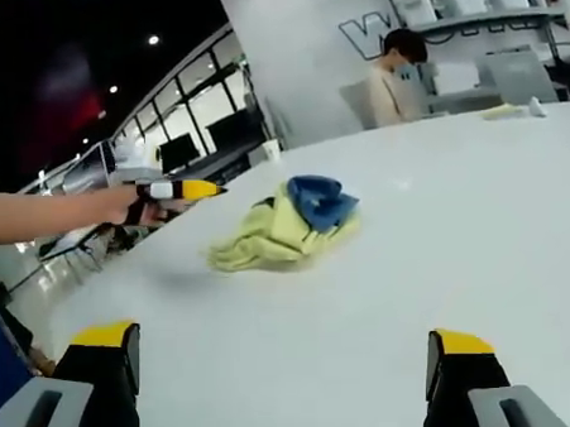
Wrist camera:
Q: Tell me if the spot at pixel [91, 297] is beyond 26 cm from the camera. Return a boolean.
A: True
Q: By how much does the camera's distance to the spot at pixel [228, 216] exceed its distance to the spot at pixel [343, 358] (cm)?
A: 47.3 cm
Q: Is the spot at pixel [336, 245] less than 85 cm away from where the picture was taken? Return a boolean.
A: True
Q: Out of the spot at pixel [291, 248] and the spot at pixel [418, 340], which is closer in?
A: The spot at pixel [418, 340]
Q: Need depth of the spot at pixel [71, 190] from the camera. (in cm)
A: 85.9 cm
